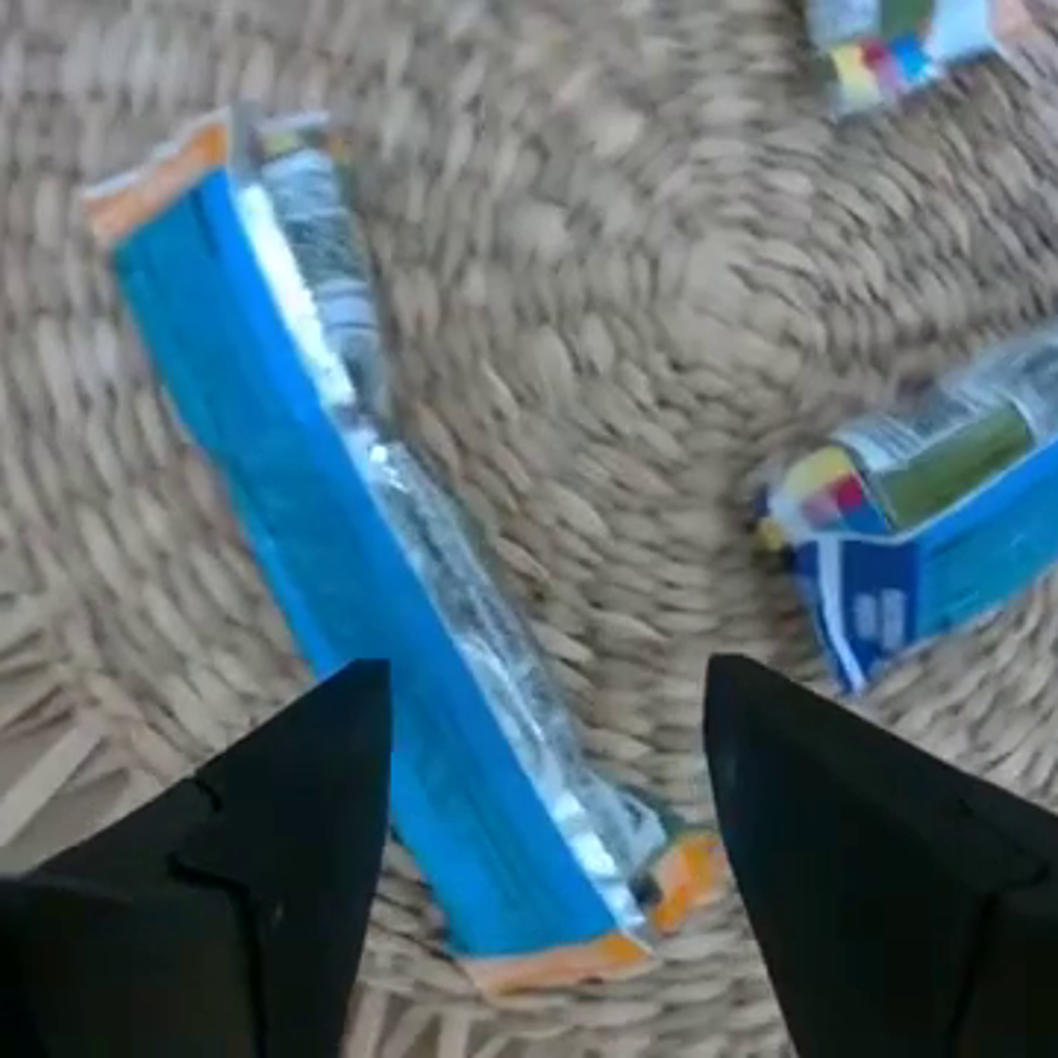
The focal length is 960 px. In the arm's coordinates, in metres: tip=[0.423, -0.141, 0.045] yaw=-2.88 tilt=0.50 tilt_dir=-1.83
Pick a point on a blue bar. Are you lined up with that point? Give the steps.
Blue bar: pixel (374, 574)
Going straight down, the gripper lands at: (492, 689)
Gap right in the image: about -0.016 m
Gap up in the image: about 0.016 m
Image right, in the arm's axes = (cos(yaw), sin(yaw)) = (cos(-2.88), sin(-2.88)) = (-0.966, -0.259)
Image up, in the arm's axes = (-sin(yaw), cos(yaw)) = (0.259, -0.966)
Move = gap right * image right + gap up * image up = -0.016 * (-0.966, -0.259) + 0.016 * (0.259, -0.966) = (0.020, -0.011) m
New position = tip + move = (0.423, -0.141) + (0.020, -0.011) = (0.443, -0.152) m
Length of the move = sqrt(0.020^2 + (-0.011)^2) = 0.023 m
Lined up (within 0.02 m)? 0.023 >= 0.02, so no
